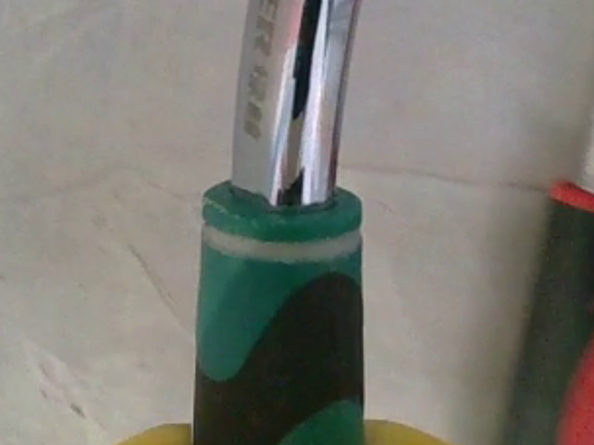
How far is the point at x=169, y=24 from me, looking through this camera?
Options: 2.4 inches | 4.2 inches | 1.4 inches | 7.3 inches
4.2 inches

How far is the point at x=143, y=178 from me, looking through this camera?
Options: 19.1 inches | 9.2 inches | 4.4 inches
4.4 inches

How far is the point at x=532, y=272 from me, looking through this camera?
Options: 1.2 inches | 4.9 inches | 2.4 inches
4.9 inches

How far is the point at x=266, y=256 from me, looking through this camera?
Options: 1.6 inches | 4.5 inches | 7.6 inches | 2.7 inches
2.7 inches

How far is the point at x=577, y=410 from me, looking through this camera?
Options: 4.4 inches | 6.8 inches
4.4 inches

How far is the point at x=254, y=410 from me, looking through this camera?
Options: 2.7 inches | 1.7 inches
2.7 inches

